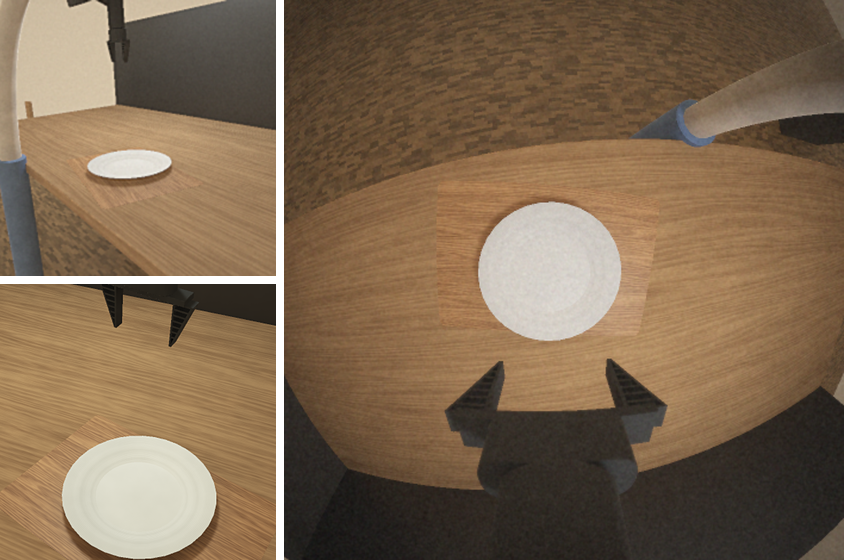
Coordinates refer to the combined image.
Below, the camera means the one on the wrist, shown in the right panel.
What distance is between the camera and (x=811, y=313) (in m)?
0.546

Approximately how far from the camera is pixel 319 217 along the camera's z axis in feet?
1.162

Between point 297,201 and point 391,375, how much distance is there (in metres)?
1.771

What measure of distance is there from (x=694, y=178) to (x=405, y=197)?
511mm

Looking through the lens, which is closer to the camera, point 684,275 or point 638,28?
point 684,275

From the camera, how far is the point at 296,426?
420 mm

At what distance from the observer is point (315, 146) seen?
100.0cm

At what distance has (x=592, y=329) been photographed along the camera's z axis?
471 mm

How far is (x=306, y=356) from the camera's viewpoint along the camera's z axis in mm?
432

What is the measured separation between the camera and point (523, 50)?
1.034m

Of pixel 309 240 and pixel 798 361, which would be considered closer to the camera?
pixel 309 240

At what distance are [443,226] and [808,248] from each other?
2.844 feet

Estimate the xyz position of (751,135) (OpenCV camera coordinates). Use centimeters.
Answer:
(129.2, -97.6, 126.5)

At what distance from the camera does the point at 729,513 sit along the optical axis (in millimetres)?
406

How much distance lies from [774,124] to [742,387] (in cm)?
191.8

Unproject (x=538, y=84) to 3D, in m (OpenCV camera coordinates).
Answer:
(-0.123, -1.031, 1.110)

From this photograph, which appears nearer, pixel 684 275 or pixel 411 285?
pixel 411 285
